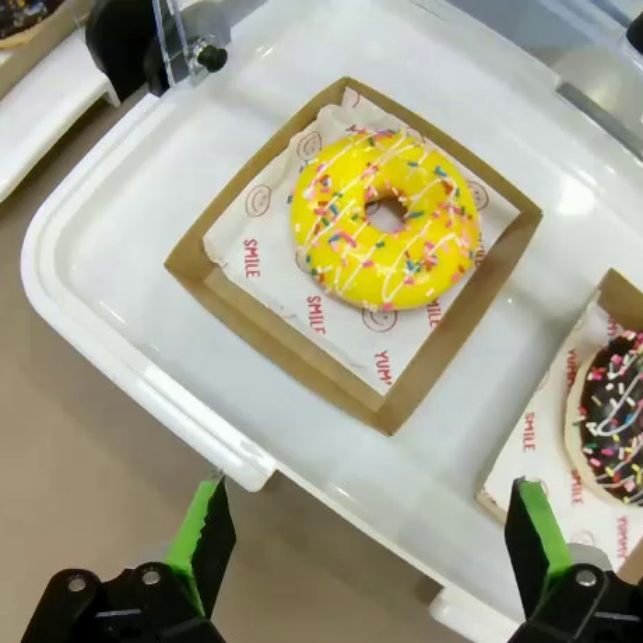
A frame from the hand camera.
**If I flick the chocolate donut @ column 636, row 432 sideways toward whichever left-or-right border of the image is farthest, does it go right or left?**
left

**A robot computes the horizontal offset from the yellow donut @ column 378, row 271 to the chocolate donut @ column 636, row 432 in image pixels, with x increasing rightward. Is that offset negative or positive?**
positive

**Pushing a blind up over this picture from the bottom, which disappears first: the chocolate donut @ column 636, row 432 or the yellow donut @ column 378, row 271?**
the chocolate donut

